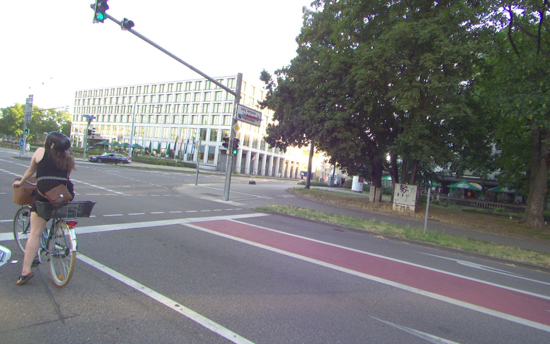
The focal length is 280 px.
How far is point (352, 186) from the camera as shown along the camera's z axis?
42371 millimetres

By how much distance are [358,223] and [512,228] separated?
870 centimetres

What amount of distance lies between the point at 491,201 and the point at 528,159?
3263 cm

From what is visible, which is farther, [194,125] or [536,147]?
[194,125]

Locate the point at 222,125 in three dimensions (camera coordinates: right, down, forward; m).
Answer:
(-13.45, -12.90, 70.12)

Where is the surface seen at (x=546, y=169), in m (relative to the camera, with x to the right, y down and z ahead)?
(13.24, -0.48, 13.86)

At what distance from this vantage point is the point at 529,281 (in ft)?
20.8

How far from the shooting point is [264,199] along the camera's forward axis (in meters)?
16.8

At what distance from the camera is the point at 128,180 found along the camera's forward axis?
18235mm

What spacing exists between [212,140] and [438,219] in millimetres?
63376

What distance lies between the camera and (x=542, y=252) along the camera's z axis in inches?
378

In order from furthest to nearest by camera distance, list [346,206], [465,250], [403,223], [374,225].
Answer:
[346,206], [403,223], [374,225], [465,250]

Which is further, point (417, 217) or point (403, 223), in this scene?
point (417, 217)

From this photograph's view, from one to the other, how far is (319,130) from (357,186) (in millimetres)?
24120

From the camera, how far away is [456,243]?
9.44m

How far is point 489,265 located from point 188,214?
8.77 meters

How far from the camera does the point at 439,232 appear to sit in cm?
1129

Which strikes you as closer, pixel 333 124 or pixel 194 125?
pixel 333 124

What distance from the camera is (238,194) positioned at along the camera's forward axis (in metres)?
18.1

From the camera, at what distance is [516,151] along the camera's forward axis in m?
15.7

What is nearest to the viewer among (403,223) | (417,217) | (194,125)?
(403,223)

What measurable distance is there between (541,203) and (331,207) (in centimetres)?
1033

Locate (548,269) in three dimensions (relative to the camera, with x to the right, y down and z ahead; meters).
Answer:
(7.25, 2.30, 7.54)
